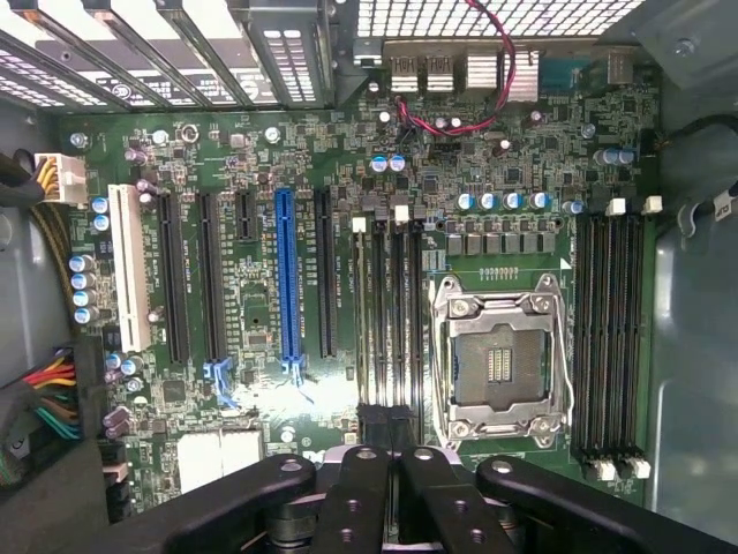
Please report the distance between the lens and the point at (555, 436).
(a) 40.5 cm (b) 11.4 cm (c) 26.5 cm (d) 17.4 cm
-> (c)
camera to the point at (466, 276) distance pls
(a) 25.3 cm (b) 17.4 cm
-> (a)
From the camera, how far is the point at (464, 219)?
(a) 25.0 cm (b) 15.8 cm (c) 39.6 cm (d) 9.9 cm
-> (a)
I want to know how far the point at (633, 351) is from the camera.
(a) 25.9 cm (b) 12.1 cm (c) 5.6 cm (d) 2.6 cm
-> (a)
How far into the scene is the point at (36, 344), counting from the camera?
(a) 11.6 cm (b) 22.2 cm (c) 42.7 cm (d) 6.0 cm
-> (b)
the depth at the point at (693, 396)?
(a) 149.9 cm (b) 44.0 cm (c) 23.8 cm (d) 81.2 cm
-> (c)
How far away from the viewer does the point at (104, 486) sit?
(a) 23.4 cm (b) 2.4 cm (c) 5.2 cm (d) 11.0 cm
-> (a)
From the point at (464, 219), how far is the point at (693, 396)?
(a) 15.3 cm (b) 9.5 cm
-> (a)
